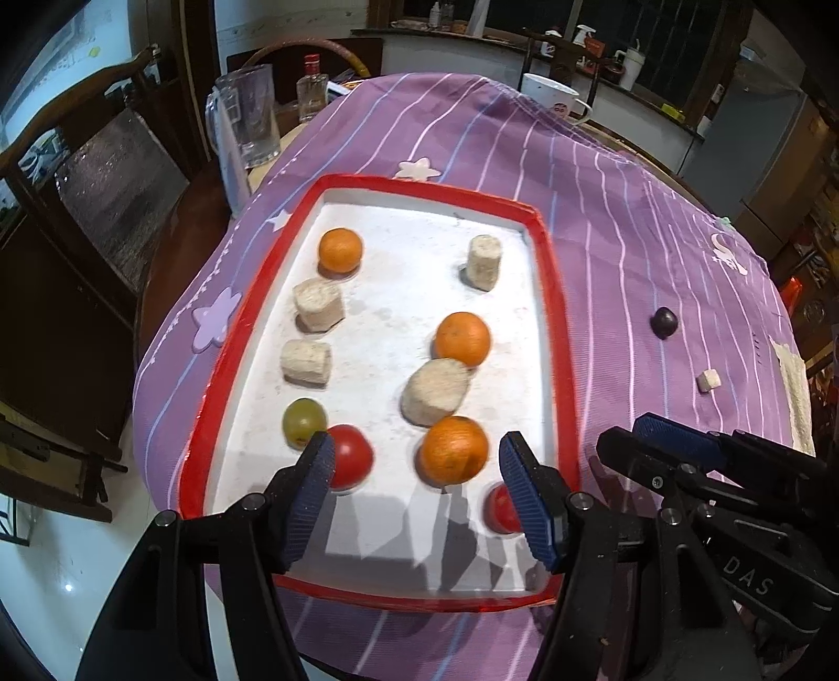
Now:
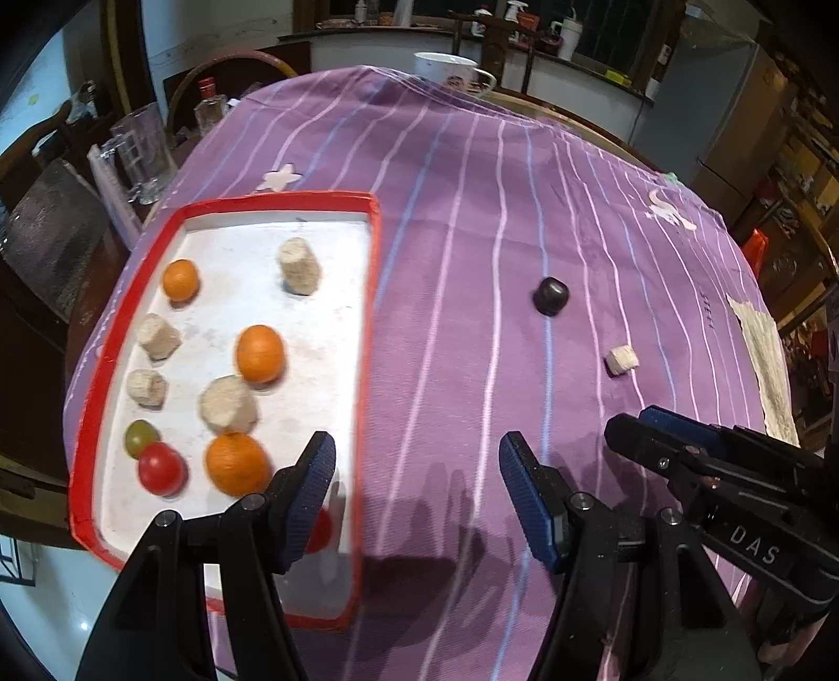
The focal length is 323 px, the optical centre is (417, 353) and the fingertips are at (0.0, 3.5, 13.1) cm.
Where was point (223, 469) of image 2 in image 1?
[461, 455]
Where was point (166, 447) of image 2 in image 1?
[356, 430]
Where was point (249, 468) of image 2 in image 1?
[479, 457]
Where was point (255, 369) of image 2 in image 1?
[472, 354]
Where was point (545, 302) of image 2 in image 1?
[661, 327]
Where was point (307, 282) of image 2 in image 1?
[493, 279]
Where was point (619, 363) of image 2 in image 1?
[708, 383]
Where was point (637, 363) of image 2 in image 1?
[720, 384]
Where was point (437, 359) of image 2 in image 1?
[596, 364]
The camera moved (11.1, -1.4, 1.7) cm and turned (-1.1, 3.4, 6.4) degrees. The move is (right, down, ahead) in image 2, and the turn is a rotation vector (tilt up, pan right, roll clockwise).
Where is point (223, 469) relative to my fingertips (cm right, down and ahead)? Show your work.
Match in image 1: (461, 455)
Lens distortion: too large to triangulate
Estimated depth ≈ 13.0 cm
Right of the camera ≈ -9.5 cm
Down from the camera ≈ 5.7 cm
From the fingertips = (right, down, depth) - fingertips = (-9.5, 5.7, 13.0) - (0.0, 3.5, 13.1) = (-9.5, 2.2, -0.1) cm
Between the fingers? no
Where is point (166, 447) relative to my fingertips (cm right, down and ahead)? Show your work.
Match in image 1: (356, 430)
Lens distortion: too large to triangulate
Estimated depth ≈ 14.0 cm
Right of the camera ≈ -14.7 cm
Down from the camera ≈ 5.5 cm
From the fingertips = (right, down, depth) - fingertips = (-14.7, 5.5, 14.0) - (0.0, 3.5, 13.1) = (-14.7, 2.0, 0.9) cm
Between the fingers? no
